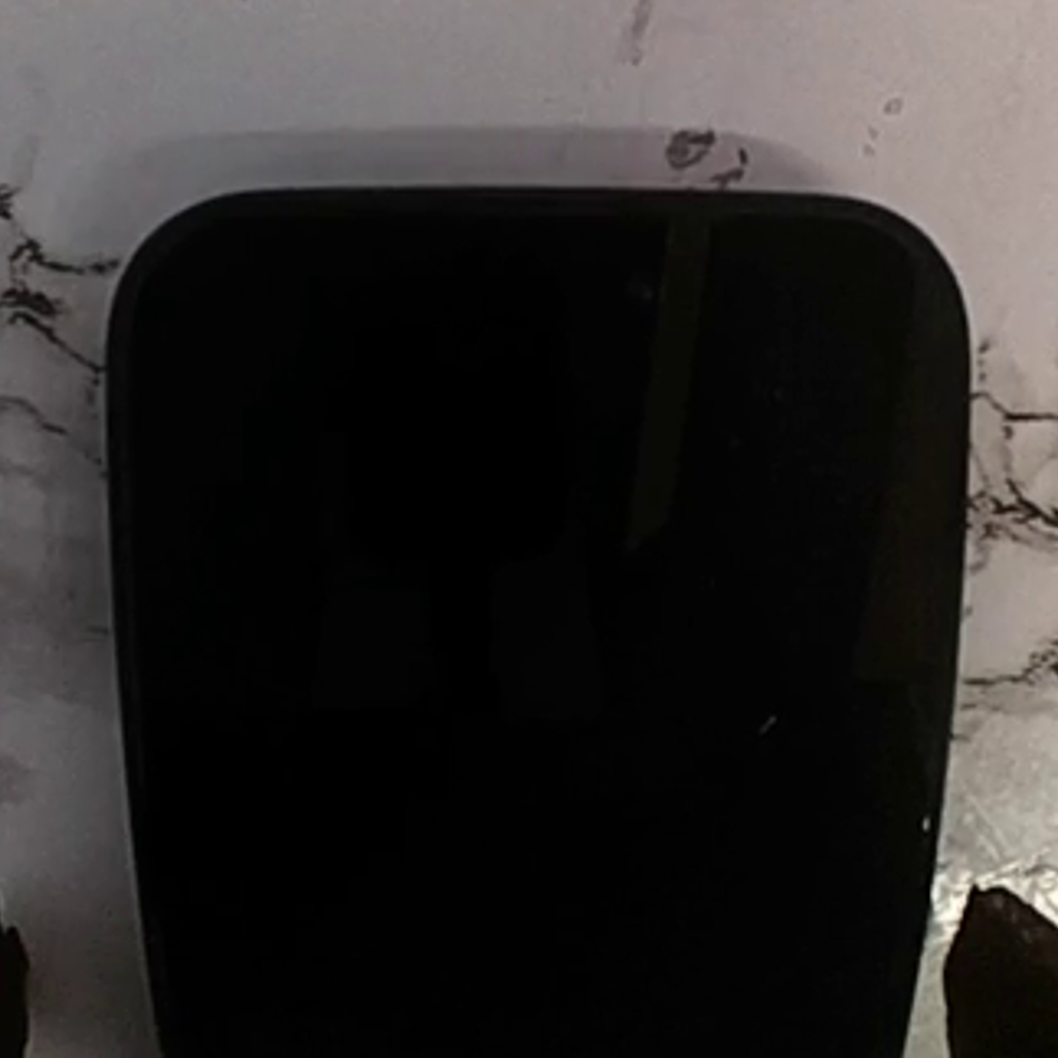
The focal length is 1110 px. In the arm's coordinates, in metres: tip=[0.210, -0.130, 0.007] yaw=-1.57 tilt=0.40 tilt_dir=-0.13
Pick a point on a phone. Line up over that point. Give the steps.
Phone: at (535, 509)
Spot straight below the gripper: (482, 978)
Offset right in the image ≈ 0.005 m
Offset up in the image ≈ 0.045 m
Image right, in the arm's axes = (cos(yaw), sin(yaw)) = (cos(-1.57), sin(-1.57)) = (0.001, -1.000)
Image up, in the arm's axes = (-sin(yaw), cos(yaw)) = (1.000, 0.001)
Move = offset right · image right + offset up · image up = 0.005 · (0.001, -1.000) + 0.045 · (1.000, 0.001) = (0.045, -0.005) m
New position = tip + move = (0.210, -0.130) + (0.045, -0.005) = (0.255, -0.135) m
Distance to move = √(0.045² + (-0.005)²) = 0.045 m
Lined up to begin with (within 0.02 m)? 0.045 ≥ 0.02, so no
